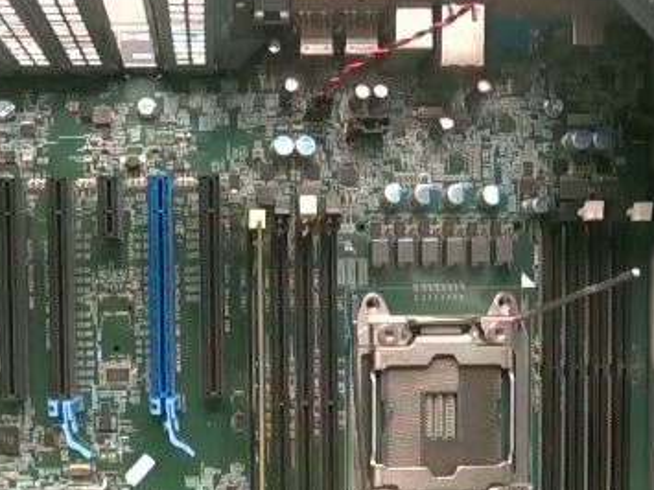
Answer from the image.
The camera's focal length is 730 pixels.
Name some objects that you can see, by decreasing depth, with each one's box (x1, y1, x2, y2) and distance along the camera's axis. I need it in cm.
blue expansion slot: [146, 171, 195, 457], 29.7 cm
black expansion slot: [98, 175, 123, 241], 29.6 cm
black memory slot: [199, 175, 225, 398], 29.5 cm
black memory slot: [48, 179, 76, 398], 29.3 cm

